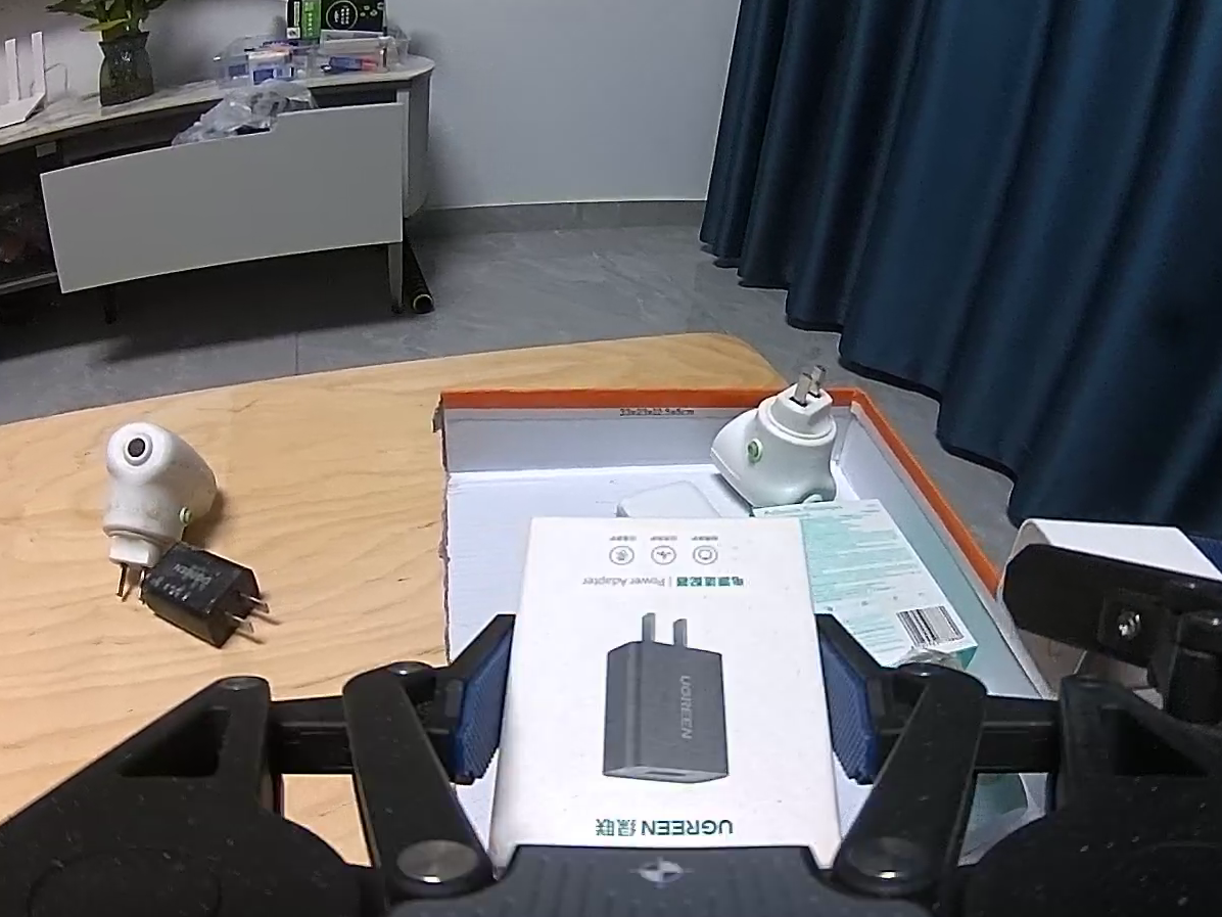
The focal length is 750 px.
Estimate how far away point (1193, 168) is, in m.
0.721
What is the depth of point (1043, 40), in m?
0.915
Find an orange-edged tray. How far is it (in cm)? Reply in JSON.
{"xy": [917, 476], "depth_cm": 36.3}
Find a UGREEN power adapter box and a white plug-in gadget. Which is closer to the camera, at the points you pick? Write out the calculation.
UGREEN power adapter box: at (669, 681), depth ~ 11.2 cm
White plug-in gadget: at (777, 449), depth ~ 35.2 cm
Comparison: 11.2 < 35.2
Answer: UGREEN power adapter box
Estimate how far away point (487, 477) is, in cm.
37.3
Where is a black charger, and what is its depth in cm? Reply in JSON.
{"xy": [199, 590], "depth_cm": 25.6}
